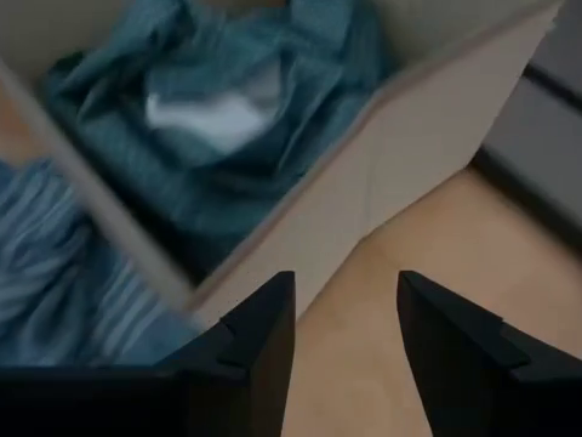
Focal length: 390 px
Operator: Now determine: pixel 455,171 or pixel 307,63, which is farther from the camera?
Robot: Pixel 455,171.
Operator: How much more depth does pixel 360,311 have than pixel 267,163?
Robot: ~4.0in.
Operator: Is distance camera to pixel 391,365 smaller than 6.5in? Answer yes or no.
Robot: No.
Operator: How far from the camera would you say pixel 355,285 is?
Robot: ~14.3in.
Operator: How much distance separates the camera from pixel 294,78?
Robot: ~10.5in.
